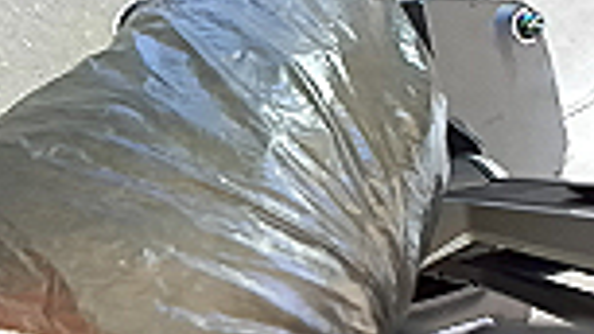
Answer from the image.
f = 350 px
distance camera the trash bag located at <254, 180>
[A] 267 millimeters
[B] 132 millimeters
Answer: B
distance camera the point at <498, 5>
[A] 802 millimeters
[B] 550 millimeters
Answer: B
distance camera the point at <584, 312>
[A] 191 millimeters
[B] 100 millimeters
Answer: A
